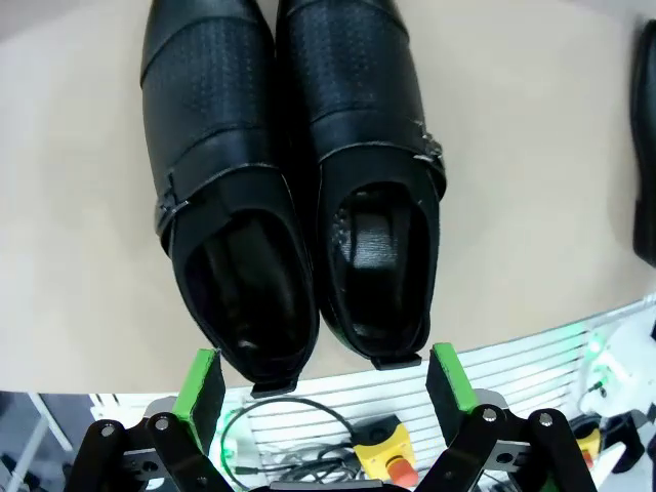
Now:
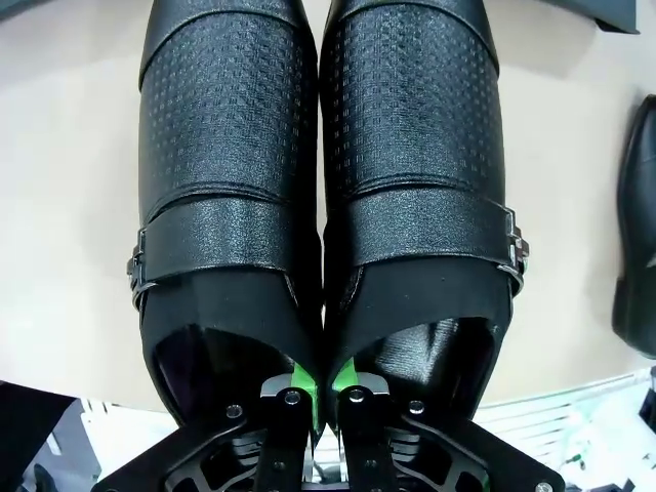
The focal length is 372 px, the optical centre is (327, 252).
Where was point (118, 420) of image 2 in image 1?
[132, 409]
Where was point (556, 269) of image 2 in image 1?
[581, 193]
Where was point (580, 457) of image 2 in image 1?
[601, 385]
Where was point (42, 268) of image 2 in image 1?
[29, 258]
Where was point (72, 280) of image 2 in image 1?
[64, 266]
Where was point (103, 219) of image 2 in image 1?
[91, 189]
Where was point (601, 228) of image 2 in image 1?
[618, 150]
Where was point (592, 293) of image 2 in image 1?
[614, 217]
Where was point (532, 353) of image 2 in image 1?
[563, 280]
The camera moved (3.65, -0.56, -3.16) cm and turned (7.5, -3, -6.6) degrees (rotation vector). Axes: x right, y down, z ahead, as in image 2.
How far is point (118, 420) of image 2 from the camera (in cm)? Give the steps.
In image 1: (132, 409)
Lens distortion: too large to triangulate
Depth ≈ 48.0 cm
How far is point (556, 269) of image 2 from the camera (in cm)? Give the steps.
In image 1: (581, 193)
Lens distortion: too large to triangulate
Depth ≈ 31.3 cm
